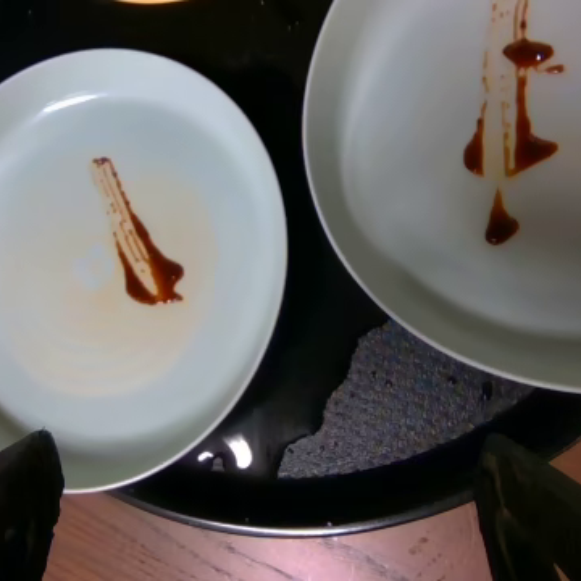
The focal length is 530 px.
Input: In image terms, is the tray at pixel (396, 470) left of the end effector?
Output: No
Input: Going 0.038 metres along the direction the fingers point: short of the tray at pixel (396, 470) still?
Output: Yes
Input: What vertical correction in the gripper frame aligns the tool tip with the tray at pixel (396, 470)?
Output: Down: 0.073 metres
